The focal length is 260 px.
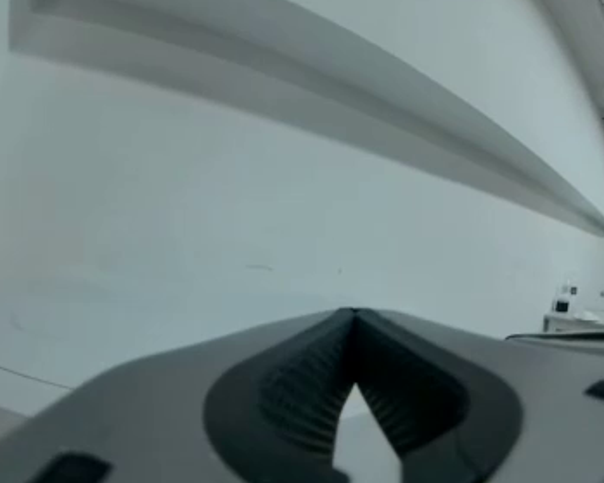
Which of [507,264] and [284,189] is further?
[507,264]

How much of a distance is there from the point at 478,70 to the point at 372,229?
1.773ft

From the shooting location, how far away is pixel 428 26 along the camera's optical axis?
421 mm

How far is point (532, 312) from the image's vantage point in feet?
3.31

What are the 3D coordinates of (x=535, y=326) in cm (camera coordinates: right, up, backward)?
(117.5, -52.0, -104.5)

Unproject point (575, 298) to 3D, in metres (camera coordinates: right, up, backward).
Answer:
(1.679, -0.480, -1.136)

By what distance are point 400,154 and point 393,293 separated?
35.7cm

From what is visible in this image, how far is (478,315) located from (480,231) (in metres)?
0.31

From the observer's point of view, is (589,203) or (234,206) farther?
(589,203)

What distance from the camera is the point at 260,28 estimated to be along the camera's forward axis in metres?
0.39

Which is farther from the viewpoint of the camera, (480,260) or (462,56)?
(480,260)

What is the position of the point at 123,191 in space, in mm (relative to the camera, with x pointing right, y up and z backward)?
(-301, 70, -408)

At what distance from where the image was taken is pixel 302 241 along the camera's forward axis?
20.99 inches

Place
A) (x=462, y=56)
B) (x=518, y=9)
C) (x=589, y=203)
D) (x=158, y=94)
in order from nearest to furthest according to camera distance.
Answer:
(x=158, y=94) < (x=462, y=56) < (x=518, y=9) < (x=589, y=203)

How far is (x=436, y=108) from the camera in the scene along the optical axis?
554mm

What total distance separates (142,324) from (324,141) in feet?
1.61

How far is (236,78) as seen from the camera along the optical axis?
1.464 ft

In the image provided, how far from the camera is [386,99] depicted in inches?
22.29

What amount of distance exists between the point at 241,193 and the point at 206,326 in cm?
24.9

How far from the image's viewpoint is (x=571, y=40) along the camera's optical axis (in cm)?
107.4

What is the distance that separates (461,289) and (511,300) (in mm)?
411

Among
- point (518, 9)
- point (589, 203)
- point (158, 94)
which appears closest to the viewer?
point (158, 94)

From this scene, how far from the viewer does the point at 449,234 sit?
700 mm
